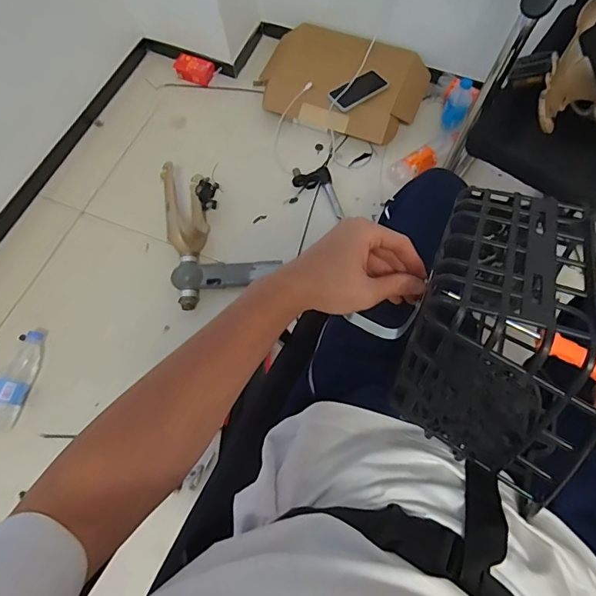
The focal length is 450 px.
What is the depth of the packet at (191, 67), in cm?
138.3
